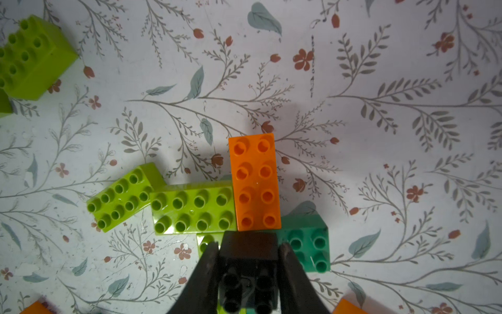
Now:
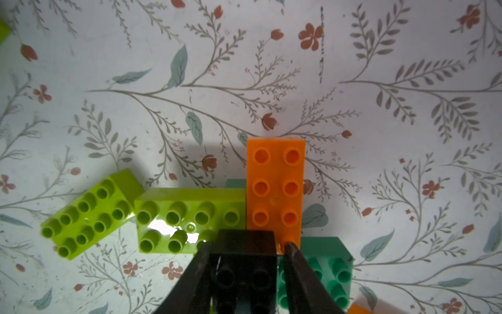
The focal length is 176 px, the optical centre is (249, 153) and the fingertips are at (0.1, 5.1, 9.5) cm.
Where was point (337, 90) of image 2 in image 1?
[326, 103]
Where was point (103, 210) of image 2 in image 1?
[133, 193]
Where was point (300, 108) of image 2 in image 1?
[294, 118]
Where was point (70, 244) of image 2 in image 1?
[107, 219]
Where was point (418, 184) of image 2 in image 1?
[402, 188]
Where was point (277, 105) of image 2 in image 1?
[274, 114]
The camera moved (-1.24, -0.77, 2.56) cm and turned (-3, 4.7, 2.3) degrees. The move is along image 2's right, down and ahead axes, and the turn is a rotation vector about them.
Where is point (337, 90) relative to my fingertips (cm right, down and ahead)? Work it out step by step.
Match in image 1: (326, 103)
Lens distortion: small
With the camera's turn undone = (326, 103) rotated by (3, -4.7, -2.3) degrees = (308, 92)
Parallax in x = 308 - 337 = -29 px
Pixels from centre = 308 - 249 = 59 px
Depth = (focal length * move right - pixels from centre * move ahead) / parallax = (176 * (-1.24) - 59 * 2.56) / (-29) = (-218.24 - 151.04) / (-29) = -369.28 / (-29) = 12.7 cm
Right of the camera ~ 6.4 cm
Down from the camera ~ -4.2 cm
Offset = (right, down, depth) - fingertips = (6.4, -4.2, 12.7) - (0.1, 5.1, 9.5) = (6.3, -9.3, 3.2) cm
Between the fingers? no
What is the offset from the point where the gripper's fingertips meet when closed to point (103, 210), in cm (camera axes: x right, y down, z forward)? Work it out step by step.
Match in image 1: (133, 193)
Lens distortion: small
With the camera's turn undone = (133, 193) rotated by (3, -4.7, -2.3) degrees = (114, 191)
Parallax in y = 191 - 210 = -19 px
Pixels from centre = 191 - 153 = 38 px
Depth = (focal length * move down - pixels from centre * move ahead) / parallax = (176 * (-0.77) - 38 * 2.56) / (-19) = (-135.52 - 97.28) / (-19) = -232.8 / (-19) = 12.3 cm
Right of the camera ~ -10.2 cm
Down from the camera ~ 3.7 cm
Offset = (right, down, depth) - fingertips = (-10.2, 3.7, 12.3) - (0.1, 5.1, 9.5) = (-10.3, -1.4, 2.8) cm
Between the fingers? no
